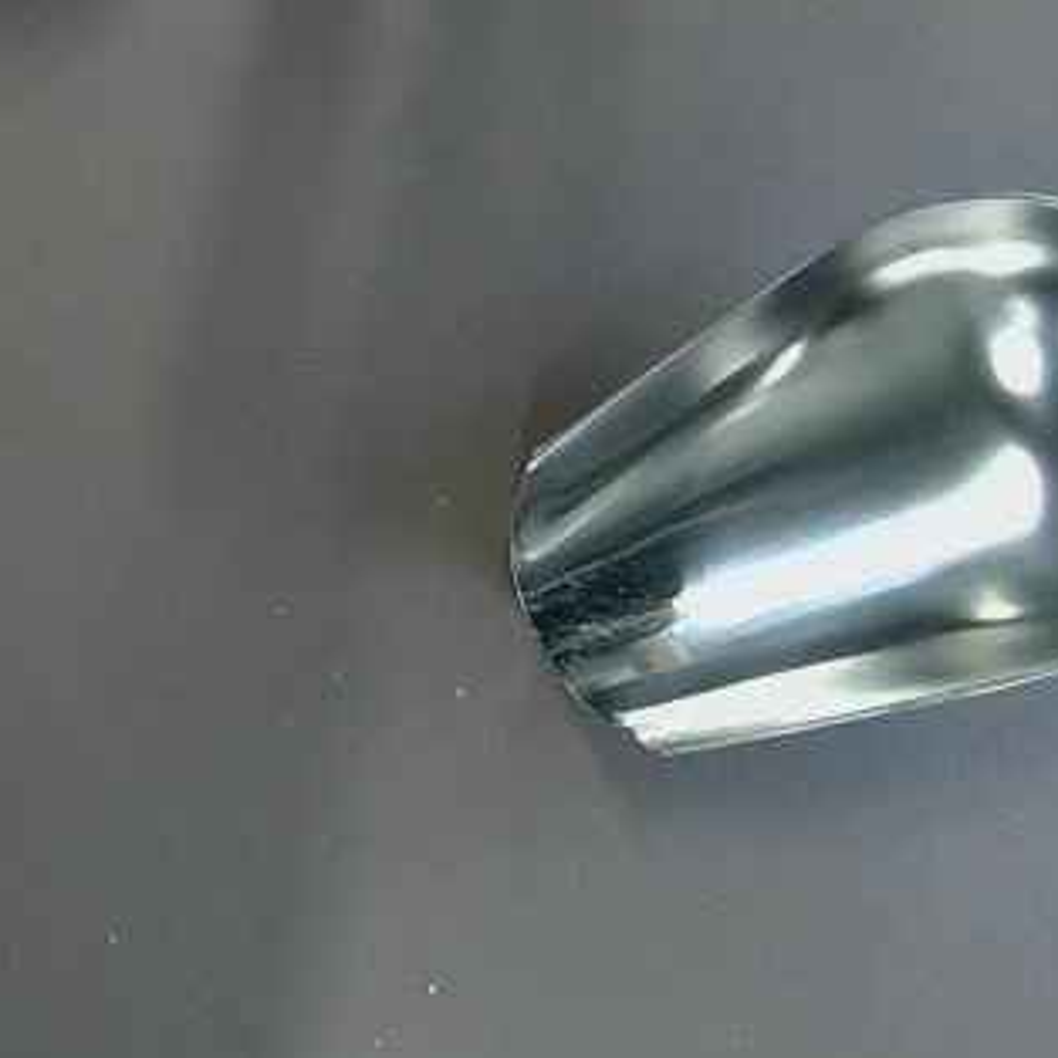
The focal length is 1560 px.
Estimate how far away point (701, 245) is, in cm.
36.1
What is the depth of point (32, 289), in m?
0.365
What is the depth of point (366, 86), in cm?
36.9
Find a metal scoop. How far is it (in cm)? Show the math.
Pixel: (900, 471)
Endpoints: (917, 212), (1019, 681)
Apparent size = sqrt((1019 - 917)^2 + (681 - 212)^2) = 480 px
True size ≈ 10.0 cm
Depth = focal length * true size / apparent size = 1560 * 10.0 / 480 = 32.5 cm
